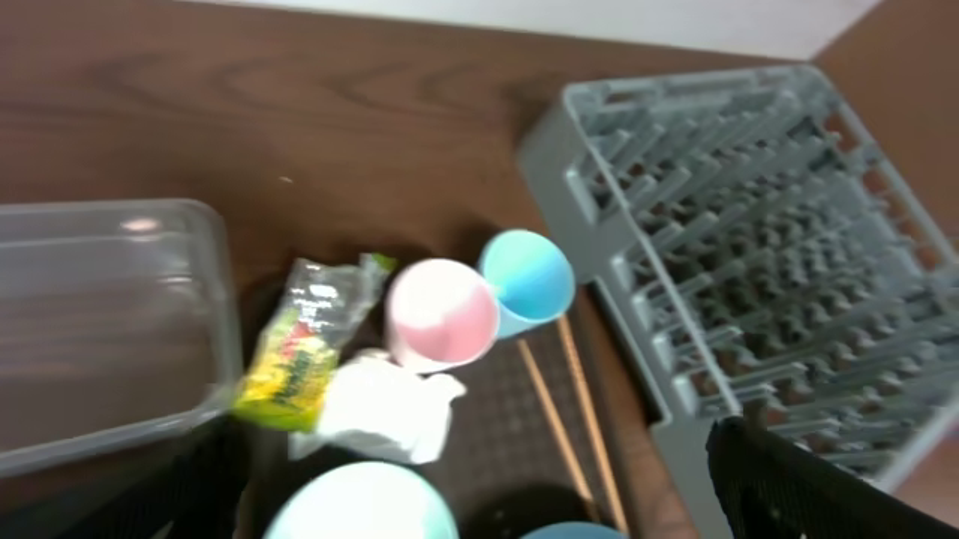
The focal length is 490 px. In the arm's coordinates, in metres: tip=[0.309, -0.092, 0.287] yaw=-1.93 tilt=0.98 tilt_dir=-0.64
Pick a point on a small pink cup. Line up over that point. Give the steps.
Small pink cup: pixel (441, 300)
Where the gripper would land: (326, 488)
Offset right in the picture ≈ 0.062 m
Offset up in the picture ≈ 0.129 m
Picture right, in the arm's axes = (cos(yaw), sin(yaw)) = (cos(-1.93), sin(-1.93)) = (-0.352, -0.936)
Picture up, in the arm's axes = (-sin(yaw), cos(yaw)) = (0.936, -0.352)
Move = offset right × picture right + offset up × picture up = 0.062 × (-0.352, -0.936) + 0.129 × (0.936, -0.352) = (0.099, -0.103) m
Target = tip + move = (0.309, -0.092) + (0.099, -0.103) = (0.408, -0.195) m
Length of the move = √(0.099² + (-0.103)²) = 0.143 m
Lined up before moving (within 0.02 m)? 0.143 ≥ 0.02, so no
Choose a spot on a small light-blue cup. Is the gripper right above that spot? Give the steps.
Small light-blue cup: pixel (525, 264)
Where the gripper would land: (326, 488)
Offset right in the picture ≈ 0.133 m
Offset up in the picture ≈ 0.173 m
Picture right, in the arm's axes = (cos(yaw), sin(yaw)) = (cos(-1.93), sin(-1.93)) = (-0.352, -0.936)
Picture up, in the arm's axes = (-sin(yaw), cos(yaw)) = (0.936, -0.352)
Move = offset right × picture right + offset up × picture up = 0.133 × (-0.352, -0.936) + 0.173 × (0.936, -0.352) = (0.115, -0.185) m
Target = tip + move = (0.309, -0.092) + (0.115, -0.185) = (0.424, -0.277) m
Length of the move = √(0.115² + (-0.185)²) = 0.218 m
Lined up (within 0.02 m)? 0.218 ≥ 0.02, so no
